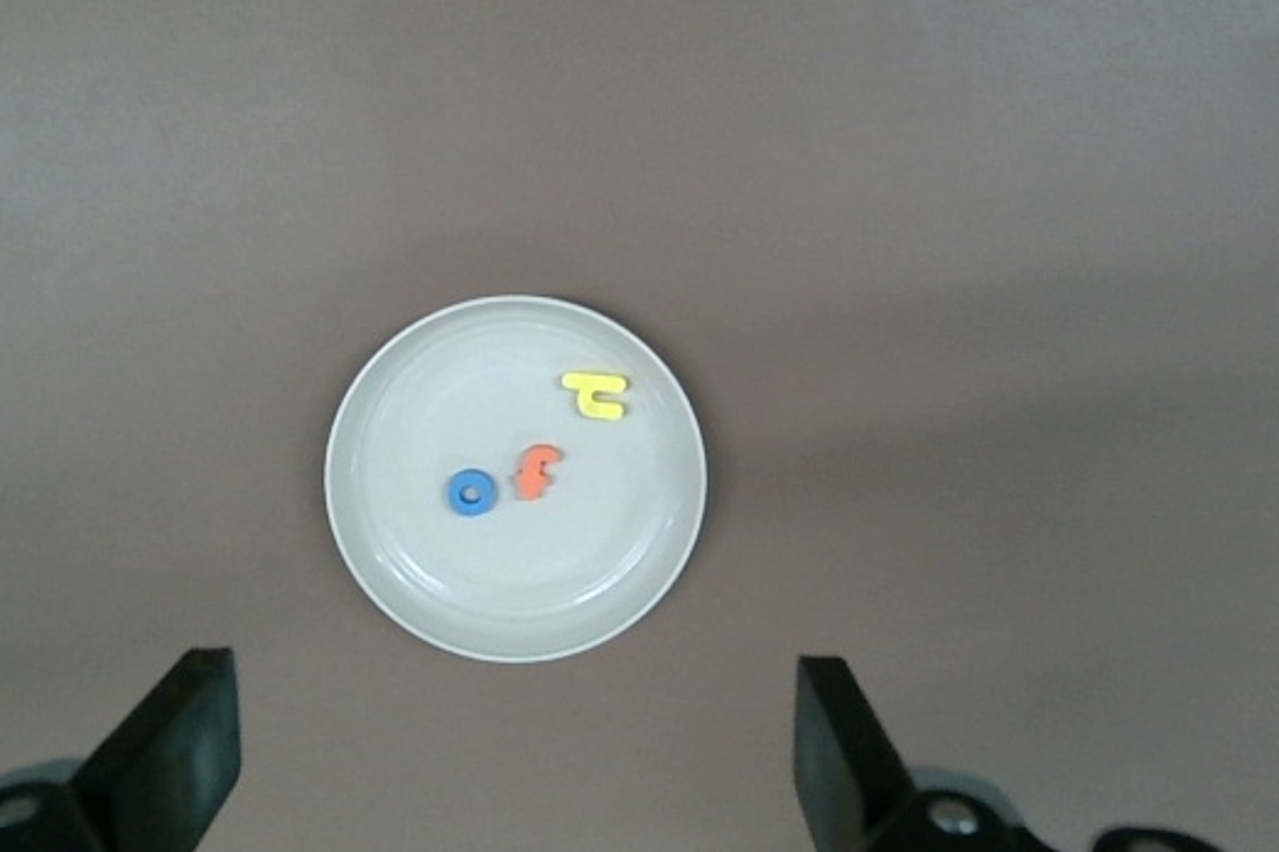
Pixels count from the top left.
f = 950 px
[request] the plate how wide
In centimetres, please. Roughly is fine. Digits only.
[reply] 20
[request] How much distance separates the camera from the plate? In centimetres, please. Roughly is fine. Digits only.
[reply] 51
